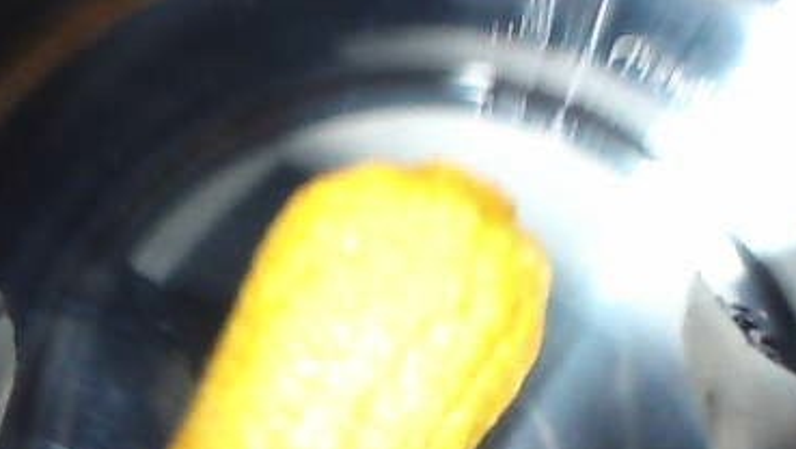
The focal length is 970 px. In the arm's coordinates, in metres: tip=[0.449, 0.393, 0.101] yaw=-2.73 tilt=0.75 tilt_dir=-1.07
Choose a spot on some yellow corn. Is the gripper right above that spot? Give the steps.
Yellow corn: at (359, 374)
Going straight down, the gripper lands at: (354, 320)
Offset right in the picture ≈ 0.002 m
Offset up in the picture ≈ -0.008 m
Picture right, in the arm's axes = (cos(yaw), sin(yaw)) = (cos(-2.73), sin(-2.73)) = (-0.916, -0.400)
Picture up, in the arm's axes = (-sin(yaw), cos(yaw)) = (0.400, -0.916)
Move = offset right × picture right + offset up × picture up = 0.002 × (-0.916, -0.400) + (-0.008) × (0.400, -0.916) = (-0.005, 0.007) m
Goal = tip + move = (0.449, 0.393) + (-0.005, 0.007) = (0.444, 0.400) m
Length of the move = √((-0.005)² + 0.007²) = 0.009 m
Lined up (within 0.02 m)? 0.009 < 0.02, so yes
